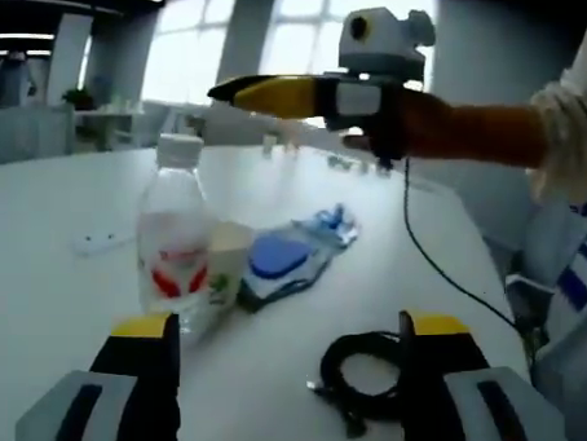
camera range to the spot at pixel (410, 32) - 180 millimetres.
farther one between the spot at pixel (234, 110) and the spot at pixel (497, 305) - The spot at pixel (234, 110).
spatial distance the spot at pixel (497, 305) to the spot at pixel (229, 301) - 438 millimetres.
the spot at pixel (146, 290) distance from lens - 182 millimetres.
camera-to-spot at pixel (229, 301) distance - 271 millimetres.
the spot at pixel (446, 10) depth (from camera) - 1602 millimetres.
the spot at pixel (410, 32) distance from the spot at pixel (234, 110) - 2995 millimetres.
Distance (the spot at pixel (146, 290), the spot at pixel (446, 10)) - 2771 millimetres.
